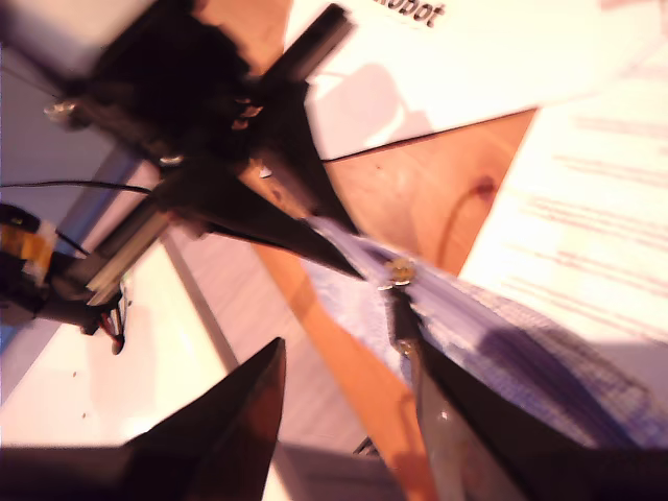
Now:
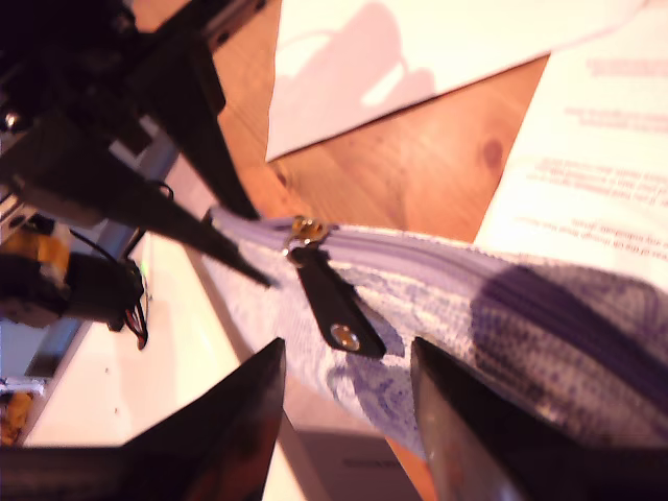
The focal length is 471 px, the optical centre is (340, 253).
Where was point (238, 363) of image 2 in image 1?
[226, 371]
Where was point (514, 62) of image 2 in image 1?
[507, 109]
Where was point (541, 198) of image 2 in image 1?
[528, 230]
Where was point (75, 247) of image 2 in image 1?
[59, 246]
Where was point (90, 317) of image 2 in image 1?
[64, 318]
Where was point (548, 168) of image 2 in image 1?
[535, 204]
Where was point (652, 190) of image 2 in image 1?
[625, 229]
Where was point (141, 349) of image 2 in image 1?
[116, 352]
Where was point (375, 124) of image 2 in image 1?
[374, 152]
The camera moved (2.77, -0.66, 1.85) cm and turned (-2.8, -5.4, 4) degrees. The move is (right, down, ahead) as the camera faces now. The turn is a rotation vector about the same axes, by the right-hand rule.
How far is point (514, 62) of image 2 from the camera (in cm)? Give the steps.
In image 1: (507, 109)
Lens distortion: small
Without the rotation = (507, 109) rotated by (2.8, 5.4, -4) degrees = (550, 64)
Disparity in x = 550 - 514 = 36 px
Pixels from centre = 550 - 340 = 210 px
Depth = (focal length * move right - pixels from centre * move ahead) / disparity = (471 * 2.77 - 210 * 1.85) / 36 = (1304.67 - 388.5) / 36 = 916.17 / 36 = 25.4 cm
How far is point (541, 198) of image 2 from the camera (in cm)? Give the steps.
In image 1: (528, 230)
Lens distortion: small
Without the rotation = (528, 230) rotated by (2.8, 5.4, -4) degrees = (580, 190)
Disparity in x = 580 - 541 = 39 px
Pixels from centre = 580 - 340 = 240 px
Depth = (focal length * move right - pixels from centre * move ahead) / disparity = (471 * 2.77 - 240 * 1.85) / 39 = (1304.67 - 444) / 39 = 860.67 / 39 = 22.1 cm
